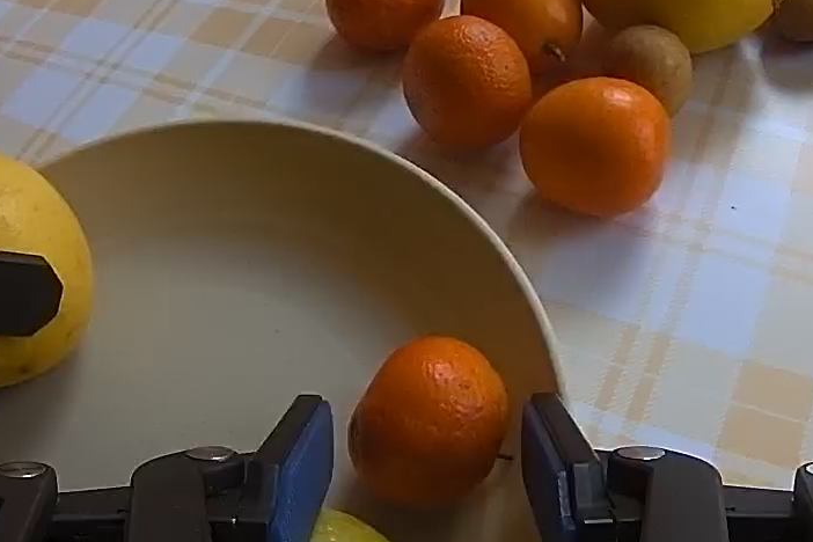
The orange near (425, 434) has a width of 2.8 cm.
Comparing the orange near (425, 434) with the plate near (265, 262), the object at greater depth is the plate.
The distance separating the plate near (265, 262) and the orange near (425, 434) is roughly 8.5 cm.
